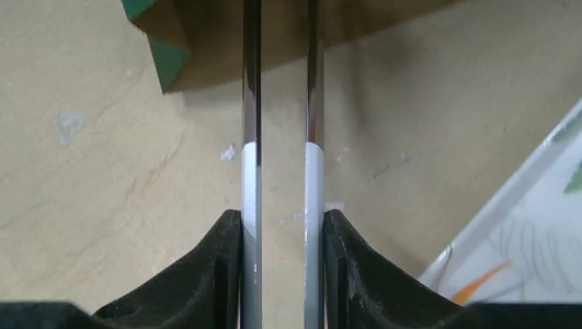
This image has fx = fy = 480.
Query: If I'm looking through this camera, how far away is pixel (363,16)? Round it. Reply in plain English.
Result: 8 inches, roughly.
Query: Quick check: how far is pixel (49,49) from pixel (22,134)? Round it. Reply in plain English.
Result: That's roughly 2 inches.
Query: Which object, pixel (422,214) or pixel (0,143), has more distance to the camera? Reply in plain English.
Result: My answer is pixel (0,143).
